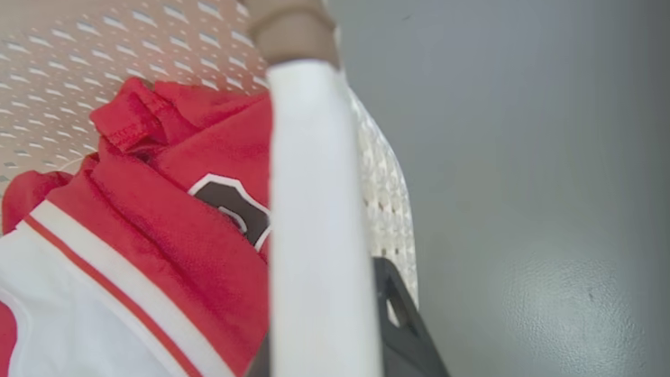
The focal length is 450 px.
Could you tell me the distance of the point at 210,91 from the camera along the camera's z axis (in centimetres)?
20.0

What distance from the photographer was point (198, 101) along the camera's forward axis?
19.4cm

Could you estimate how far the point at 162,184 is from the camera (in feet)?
0.565

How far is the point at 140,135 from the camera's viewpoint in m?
0.191

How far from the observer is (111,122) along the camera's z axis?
7.52 inches

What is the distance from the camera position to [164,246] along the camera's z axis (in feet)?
0.533

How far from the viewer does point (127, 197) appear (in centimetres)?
17.1

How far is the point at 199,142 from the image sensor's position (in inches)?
6.97

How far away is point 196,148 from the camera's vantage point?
0.177m
